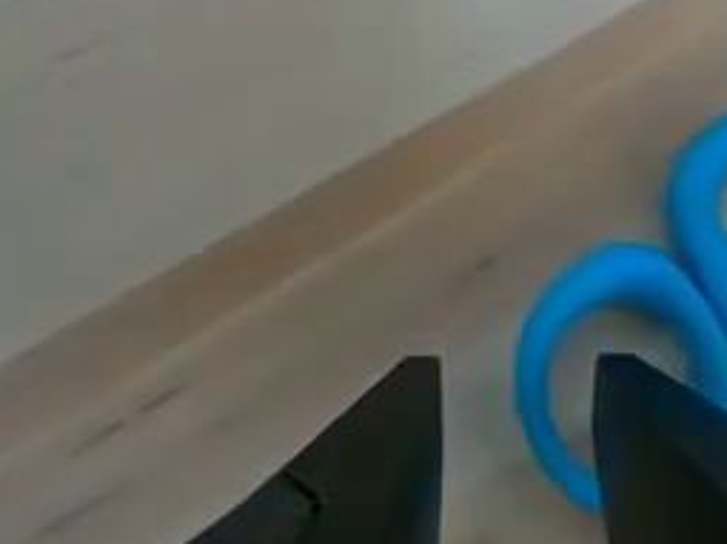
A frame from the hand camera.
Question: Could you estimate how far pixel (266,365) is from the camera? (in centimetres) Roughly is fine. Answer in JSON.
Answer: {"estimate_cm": 12}

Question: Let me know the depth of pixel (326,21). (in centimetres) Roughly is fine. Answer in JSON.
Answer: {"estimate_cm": 10}

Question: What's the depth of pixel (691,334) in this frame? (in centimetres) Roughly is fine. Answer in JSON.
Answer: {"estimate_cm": 11}

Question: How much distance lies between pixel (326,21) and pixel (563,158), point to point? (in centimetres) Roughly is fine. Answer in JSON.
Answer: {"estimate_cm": 3}

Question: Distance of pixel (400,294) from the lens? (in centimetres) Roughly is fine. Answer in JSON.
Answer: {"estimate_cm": 12}

